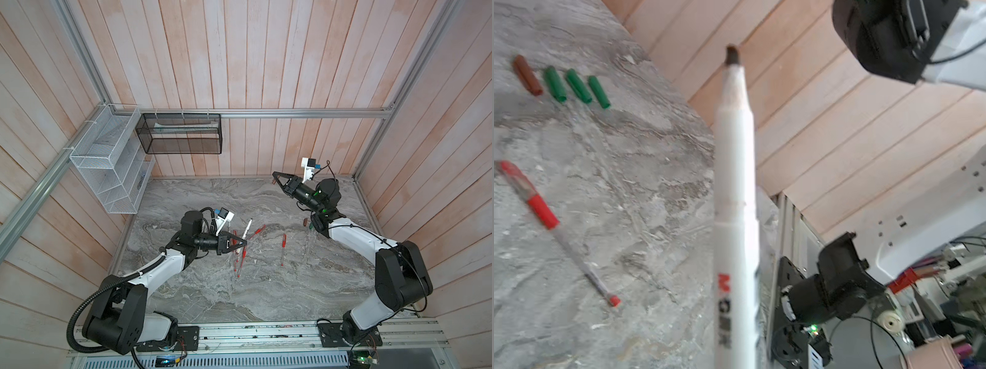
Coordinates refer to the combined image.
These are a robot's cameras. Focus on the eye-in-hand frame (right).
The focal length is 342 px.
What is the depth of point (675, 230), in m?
0.420
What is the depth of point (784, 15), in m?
0.615
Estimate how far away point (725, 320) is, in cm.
7.9
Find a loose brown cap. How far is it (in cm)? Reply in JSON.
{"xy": [528, 75], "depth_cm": 35.1}
